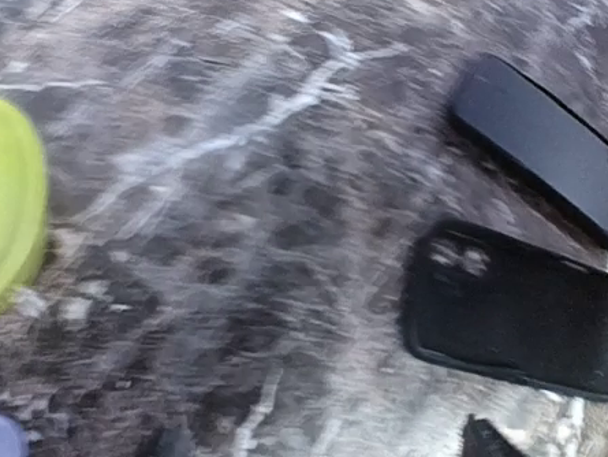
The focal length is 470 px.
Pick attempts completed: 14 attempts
> Measure the point seen at (545,144) to the spot at pixel (252,73), straight line.
18.7 centimeters
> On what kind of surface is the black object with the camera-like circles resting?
On a dark, white-veined surface.
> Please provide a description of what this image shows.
The image is a somewhat blurred view of a dark, white-veined stone-like surface with two dark, phone-like objects on the right and part of a yellow-green object at the left edge.
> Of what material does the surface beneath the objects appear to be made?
It appears to be made of marble or a similar veined stone.
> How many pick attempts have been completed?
14 attempts.
